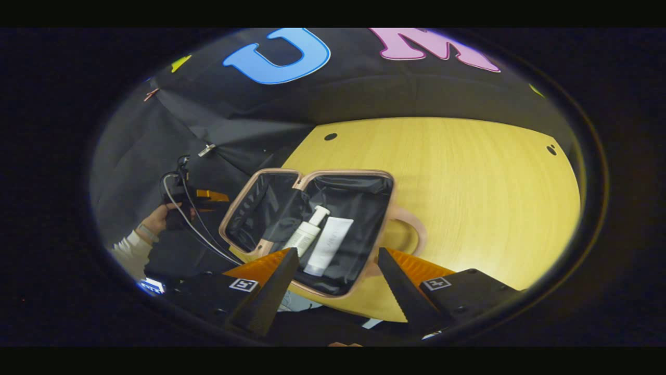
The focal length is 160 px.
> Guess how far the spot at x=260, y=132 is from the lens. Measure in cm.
55.3
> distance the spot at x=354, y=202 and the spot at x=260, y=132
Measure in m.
0.527
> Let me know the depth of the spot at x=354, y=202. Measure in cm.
35.7
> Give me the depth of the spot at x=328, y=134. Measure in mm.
562
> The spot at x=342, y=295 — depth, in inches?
8.3
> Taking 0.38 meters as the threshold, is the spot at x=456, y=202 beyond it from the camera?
no
